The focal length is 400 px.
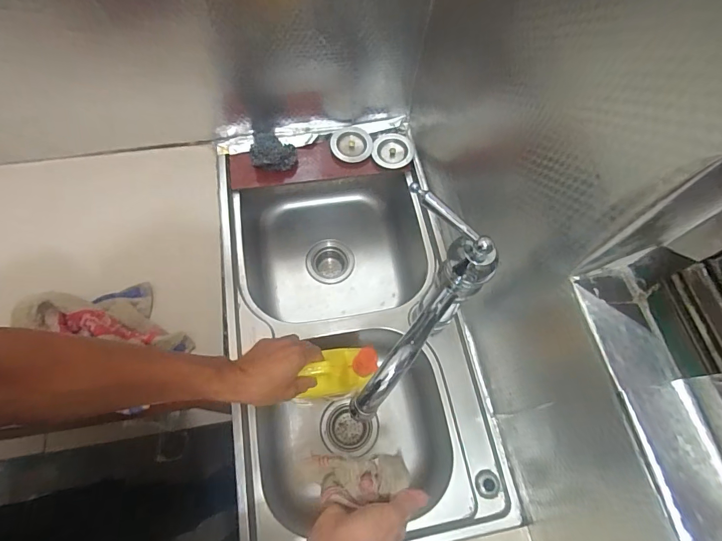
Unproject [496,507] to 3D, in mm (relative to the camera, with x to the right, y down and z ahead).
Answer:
(203, 356, 595)

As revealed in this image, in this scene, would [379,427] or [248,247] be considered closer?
[379,427]

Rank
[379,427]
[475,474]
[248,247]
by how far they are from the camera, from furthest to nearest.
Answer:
[248,247]
[379,427]
[475,474]

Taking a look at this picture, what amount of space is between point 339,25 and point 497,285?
0.506 m

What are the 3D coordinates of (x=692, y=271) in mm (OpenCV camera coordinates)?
(322, 1, 386)

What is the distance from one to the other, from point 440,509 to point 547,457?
19.2cm

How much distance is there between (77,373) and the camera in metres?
0.385

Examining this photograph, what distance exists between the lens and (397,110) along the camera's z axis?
86.8cm

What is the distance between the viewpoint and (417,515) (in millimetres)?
593

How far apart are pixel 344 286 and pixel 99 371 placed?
579mm

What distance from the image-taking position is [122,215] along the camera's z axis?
2.614ft

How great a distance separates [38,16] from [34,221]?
381 mm

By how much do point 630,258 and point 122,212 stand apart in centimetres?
85.7

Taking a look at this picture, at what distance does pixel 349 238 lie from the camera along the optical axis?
99.1 cm

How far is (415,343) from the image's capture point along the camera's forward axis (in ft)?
1.399

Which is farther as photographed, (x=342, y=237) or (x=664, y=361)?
(x=342, y=237)

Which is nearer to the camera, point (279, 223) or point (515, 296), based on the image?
point (515, 296)

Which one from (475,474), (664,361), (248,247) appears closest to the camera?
(664,361)

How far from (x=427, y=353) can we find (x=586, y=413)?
267 millimetres

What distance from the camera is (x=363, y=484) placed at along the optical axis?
0.461 m

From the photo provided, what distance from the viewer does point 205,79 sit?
71.6 cm

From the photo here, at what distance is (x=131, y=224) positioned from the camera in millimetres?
797

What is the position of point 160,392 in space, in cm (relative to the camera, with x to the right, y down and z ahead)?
(-21.9, 13.4, 43.3)
